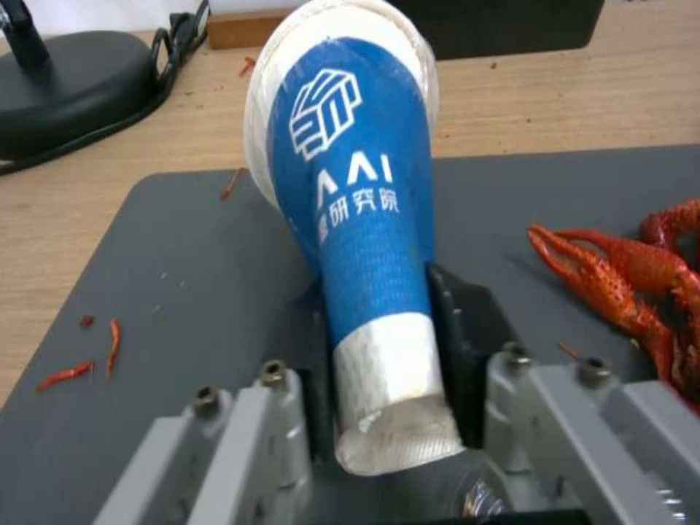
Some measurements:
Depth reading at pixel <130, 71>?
Roughly 0.307 meters from the viewpoint.
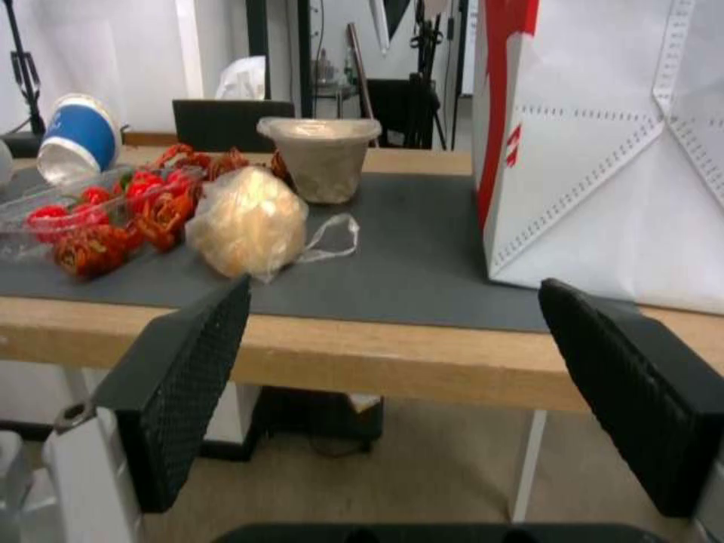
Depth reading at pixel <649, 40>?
Roughly 0.226 meters from the viewpoint.
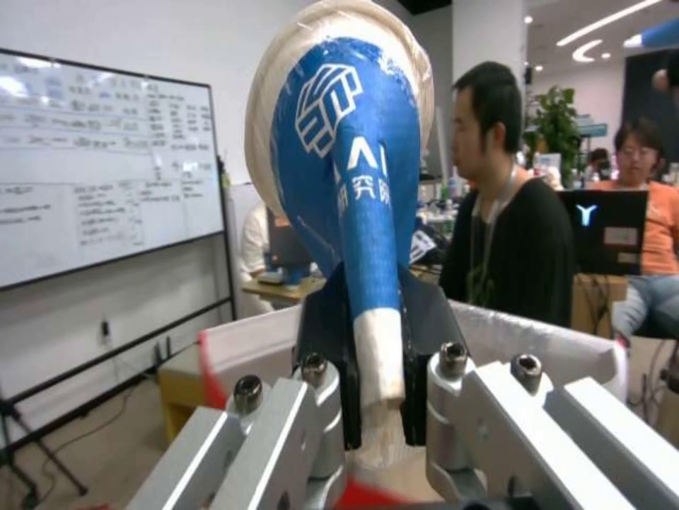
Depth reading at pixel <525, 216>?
Roughly 0.947 meters from the viewpoint.
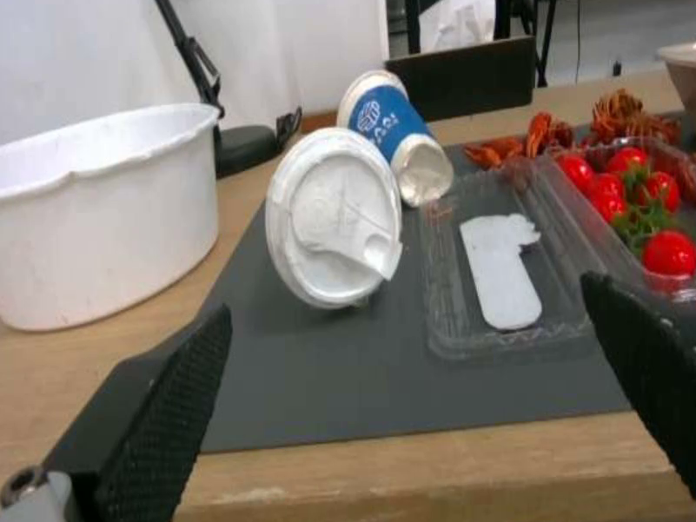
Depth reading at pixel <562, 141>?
Roughly 0.424 meters from the viewpoint.
